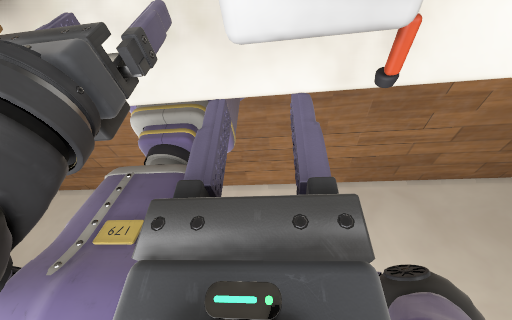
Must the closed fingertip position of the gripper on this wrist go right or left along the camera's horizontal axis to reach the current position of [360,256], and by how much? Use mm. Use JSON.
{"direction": "right", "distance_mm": 25}

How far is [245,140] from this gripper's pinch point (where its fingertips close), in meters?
1.30

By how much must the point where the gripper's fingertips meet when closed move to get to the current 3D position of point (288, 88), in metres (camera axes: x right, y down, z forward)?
(0.036, -0.054, 0.133)

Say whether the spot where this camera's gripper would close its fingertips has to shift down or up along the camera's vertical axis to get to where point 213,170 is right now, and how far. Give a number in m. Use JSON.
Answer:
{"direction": "down", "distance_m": 0.034}

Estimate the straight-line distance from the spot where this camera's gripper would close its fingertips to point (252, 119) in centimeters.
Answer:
117.2

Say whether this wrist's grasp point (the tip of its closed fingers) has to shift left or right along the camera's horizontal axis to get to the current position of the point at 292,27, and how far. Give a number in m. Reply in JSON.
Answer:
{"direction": "right", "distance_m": 0.021}

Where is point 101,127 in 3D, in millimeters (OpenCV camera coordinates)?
(-100, -21, 144)

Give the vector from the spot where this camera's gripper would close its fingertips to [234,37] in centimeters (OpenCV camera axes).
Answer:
(-1.6, -5.0, 1.7)

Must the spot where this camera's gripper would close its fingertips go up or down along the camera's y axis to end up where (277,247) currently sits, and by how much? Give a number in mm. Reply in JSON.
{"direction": "down", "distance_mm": 54}

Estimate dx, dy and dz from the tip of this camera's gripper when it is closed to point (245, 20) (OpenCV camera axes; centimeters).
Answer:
(-0.8, -5.5, 0.8)

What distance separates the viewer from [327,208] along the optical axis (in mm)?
67

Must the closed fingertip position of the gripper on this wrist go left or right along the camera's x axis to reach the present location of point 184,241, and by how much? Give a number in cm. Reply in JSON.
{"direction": "left", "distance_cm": 2.3}

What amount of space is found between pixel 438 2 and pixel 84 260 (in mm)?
480

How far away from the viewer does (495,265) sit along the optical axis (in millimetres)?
1313

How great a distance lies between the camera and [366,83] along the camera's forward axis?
251 mm

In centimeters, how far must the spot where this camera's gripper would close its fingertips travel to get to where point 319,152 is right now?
5.0

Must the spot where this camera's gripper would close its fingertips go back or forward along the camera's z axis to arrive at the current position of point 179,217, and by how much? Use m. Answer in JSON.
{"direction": "back", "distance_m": 0.056}

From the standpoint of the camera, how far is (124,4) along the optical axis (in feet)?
0.65

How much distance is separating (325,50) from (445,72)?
13.4 centimetres

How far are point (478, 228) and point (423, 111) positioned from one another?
3.046 feet
